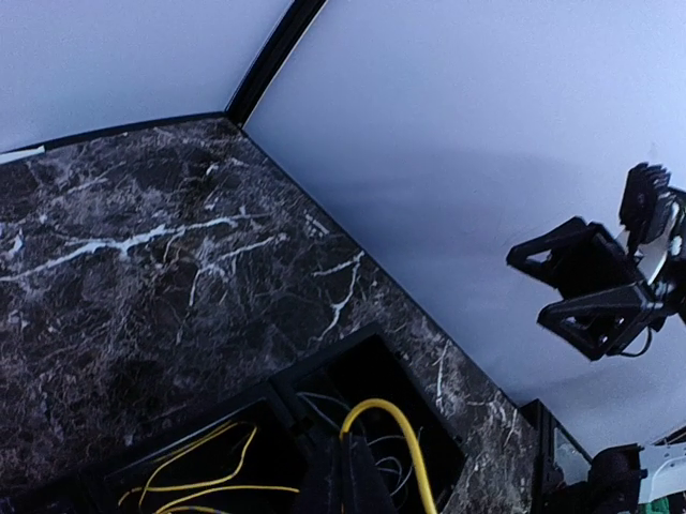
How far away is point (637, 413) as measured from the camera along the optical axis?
1.557 ft

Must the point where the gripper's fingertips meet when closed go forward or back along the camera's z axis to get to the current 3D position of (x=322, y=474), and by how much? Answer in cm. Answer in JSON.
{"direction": "back", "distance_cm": 2.0}

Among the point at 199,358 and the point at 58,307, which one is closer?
the point at 58,307

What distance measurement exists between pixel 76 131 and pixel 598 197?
0.66m

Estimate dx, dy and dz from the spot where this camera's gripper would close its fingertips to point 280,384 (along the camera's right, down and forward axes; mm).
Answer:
(-34, 20, 114)

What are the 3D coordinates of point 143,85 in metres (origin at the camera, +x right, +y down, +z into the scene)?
(-0.232, -0.211, 0.372)

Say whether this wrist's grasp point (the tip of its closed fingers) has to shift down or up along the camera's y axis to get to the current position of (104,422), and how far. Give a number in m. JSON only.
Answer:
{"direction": "down", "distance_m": 0.054}

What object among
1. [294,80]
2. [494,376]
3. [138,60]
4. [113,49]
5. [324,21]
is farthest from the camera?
[494,376]

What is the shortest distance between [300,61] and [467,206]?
33.8 cm

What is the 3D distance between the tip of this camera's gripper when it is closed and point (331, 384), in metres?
0.24

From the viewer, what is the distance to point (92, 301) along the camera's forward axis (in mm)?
238

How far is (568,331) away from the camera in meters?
0.23

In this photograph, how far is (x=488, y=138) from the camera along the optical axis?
449mm

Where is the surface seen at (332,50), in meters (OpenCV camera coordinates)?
(-0.002, -0.312, 0.493)

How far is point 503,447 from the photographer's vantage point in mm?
417

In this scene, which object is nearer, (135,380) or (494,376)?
(135,380)

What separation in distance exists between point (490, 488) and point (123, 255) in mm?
465

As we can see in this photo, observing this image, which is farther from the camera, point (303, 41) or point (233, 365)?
point (303, 41)

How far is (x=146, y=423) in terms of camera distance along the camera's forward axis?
0.21m

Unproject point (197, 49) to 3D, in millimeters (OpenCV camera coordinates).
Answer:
(-175, -268, 399)

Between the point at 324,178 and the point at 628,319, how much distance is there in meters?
0.47

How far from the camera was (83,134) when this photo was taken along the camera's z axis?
34.5 cm

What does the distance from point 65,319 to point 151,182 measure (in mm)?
183

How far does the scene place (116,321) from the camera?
0.794ft

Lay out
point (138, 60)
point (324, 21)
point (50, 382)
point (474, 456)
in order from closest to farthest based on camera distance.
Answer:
1. point (50, 382)
2. point (138, 60)
3. point (474, 456)
4. point (324, 21)

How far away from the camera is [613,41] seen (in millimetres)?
318

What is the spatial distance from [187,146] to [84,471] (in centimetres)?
39.3
